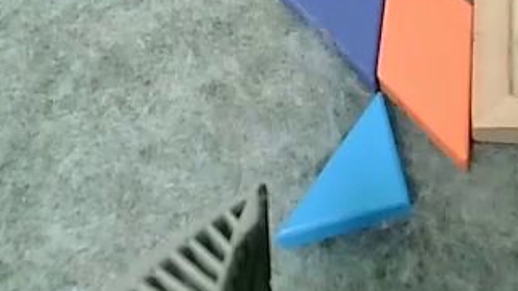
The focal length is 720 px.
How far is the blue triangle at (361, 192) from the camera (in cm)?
17.8
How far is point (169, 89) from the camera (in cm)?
21.5
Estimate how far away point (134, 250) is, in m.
0.192
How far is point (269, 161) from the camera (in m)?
0.197
